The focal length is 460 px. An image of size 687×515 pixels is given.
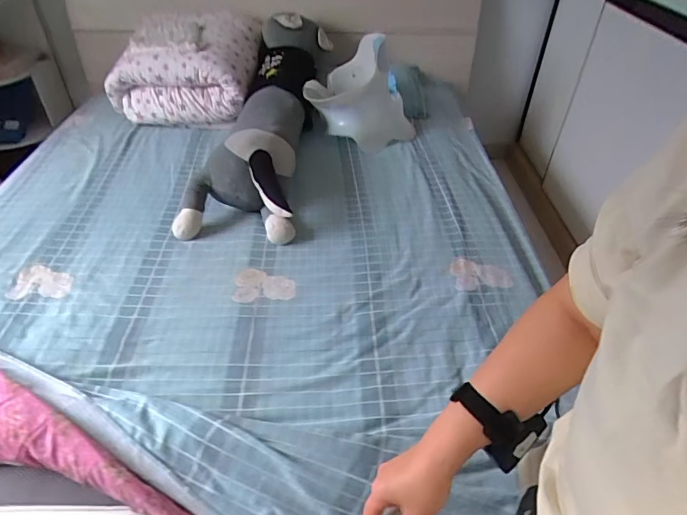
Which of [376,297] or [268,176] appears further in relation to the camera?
[268,176]

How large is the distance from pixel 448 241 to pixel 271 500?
79.5cm

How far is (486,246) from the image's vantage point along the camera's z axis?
1.281 meters

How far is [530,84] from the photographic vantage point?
214.6cm

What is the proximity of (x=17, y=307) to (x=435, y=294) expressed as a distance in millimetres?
1002

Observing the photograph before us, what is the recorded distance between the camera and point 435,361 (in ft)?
3.268

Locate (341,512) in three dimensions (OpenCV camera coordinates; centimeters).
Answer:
(-0.4, 42.7, 77.1)

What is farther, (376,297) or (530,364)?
(376,297)

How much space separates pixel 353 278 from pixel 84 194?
35.27 inches

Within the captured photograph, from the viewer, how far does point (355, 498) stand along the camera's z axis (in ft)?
2.515

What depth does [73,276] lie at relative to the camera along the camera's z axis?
1.183 m

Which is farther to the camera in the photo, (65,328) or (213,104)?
(213,104)

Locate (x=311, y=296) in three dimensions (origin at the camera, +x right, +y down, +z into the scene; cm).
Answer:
(-7.9, 9.6, 113.5)

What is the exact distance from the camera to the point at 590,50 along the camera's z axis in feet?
5.325

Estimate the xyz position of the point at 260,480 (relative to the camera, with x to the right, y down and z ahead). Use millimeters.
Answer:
(-140, 378, 780)

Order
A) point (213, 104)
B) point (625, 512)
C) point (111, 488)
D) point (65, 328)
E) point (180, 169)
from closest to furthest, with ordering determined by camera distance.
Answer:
1. point (625, 512)
2. point (111, 488)
3. point (65, 328)
4. point (180, 169)
5. point (213, 104)

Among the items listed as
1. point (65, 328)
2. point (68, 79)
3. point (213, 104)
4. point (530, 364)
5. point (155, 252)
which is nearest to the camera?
point (530, 364)

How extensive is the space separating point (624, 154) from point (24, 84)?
2.507 meters

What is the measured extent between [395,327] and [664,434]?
873 millimetres

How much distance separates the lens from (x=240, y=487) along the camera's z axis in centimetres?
77.9

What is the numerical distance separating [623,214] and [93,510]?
2.986ft

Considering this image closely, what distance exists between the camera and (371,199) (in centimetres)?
143.0

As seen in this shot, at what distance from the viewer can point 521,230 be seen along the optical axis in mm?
1360
